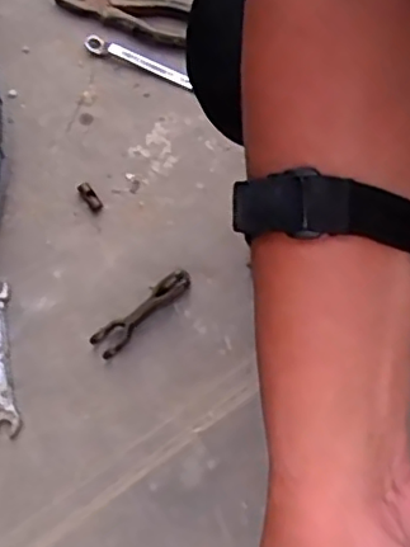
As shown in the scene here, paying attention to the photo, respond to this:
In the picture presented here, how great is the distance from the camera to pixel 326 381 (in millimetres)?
280

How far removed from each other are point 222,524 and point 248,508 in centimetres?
2.1

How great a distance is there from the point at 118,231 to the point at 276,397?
332 millimetres

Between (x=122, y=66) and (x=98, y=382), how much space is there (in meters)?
0.280

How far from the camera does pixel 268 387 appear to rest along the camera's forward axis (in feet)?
0.962

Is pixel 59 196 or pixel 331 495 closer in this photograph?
pixel 331 495

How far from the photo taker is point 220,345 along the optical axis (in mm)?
562

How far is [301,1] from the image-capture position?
0.874 ft

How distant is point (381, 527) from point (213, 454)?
10.98 inches

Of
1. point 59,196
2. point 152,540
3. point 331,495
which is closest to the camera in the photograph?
point 331,495

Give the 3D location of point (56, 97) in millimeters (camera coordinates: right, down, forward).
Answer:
(-134, -159, 626)

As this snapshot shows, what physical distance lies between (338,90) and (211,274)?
1.007 ft

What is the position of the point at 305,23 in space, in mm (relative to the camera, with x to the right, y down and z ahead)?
(39, -97, 268)

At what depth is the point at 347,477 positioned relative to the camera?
278 mm

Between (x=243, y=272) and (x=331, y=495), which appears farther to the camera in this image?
(x=243, y=272)

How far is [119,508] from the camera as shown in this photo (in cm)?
54.3

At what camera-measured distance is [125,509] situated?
543 millimetres

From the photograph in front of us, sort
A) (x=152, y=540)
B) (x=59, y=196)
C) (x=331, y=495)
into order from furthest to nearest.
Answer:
1. (x=59, y=196)
2. (x=152, y=540)
3. (x=331, y=495)

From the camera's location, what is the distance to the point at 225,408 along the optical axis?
0.560m

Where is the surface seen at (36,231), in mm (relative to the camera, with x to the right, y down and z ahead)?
(-139, -35, 584)

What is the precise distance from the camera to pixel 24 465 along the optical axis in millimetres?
549

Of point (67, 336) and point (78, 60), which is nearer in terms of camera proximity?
point (67, 336)

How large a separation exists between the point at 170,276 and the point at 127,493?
159 mm
